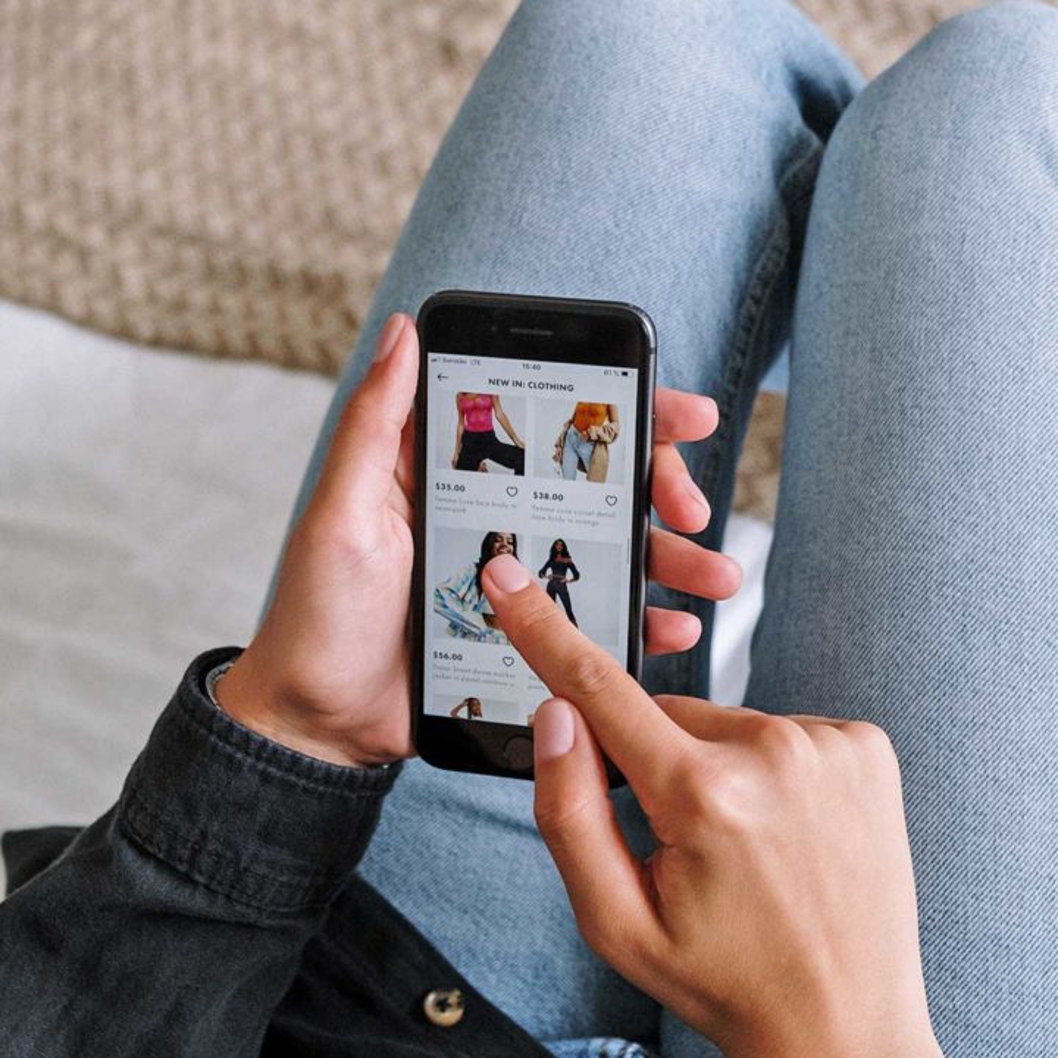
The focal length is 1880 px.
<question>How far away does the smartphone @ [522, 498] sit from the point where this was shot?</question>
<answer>approximately 56.4 cm</answer>
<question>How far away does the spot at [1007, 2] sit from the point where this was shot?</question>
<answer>approximately 63.9 cm</answer>
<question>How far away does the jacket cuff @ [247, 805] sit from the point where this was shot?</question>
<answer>approximately 53.4 cm</answer>
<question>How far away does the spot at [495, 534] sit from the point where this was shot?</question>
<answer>approximately 56.8 cm</answer>
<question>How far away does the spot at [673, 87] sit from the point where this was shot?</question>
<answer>approximately 63.3 cm</answer>
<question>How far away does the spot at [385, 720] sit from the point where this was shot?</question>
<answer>approximately 57.3 cm</answer>
